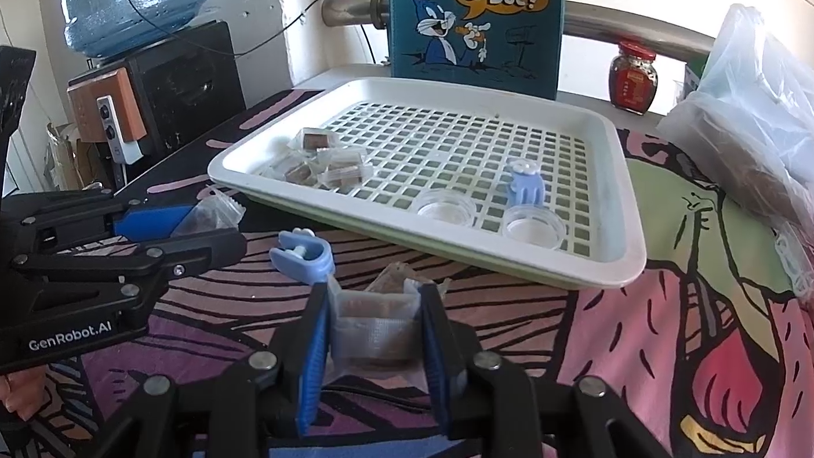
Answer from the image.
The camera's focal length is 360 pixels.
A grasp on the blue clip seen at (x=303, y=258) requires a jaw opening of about 3.0 cm.
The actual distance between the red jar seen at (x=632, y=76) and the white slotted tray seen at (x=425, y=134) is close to 34.9 cm.
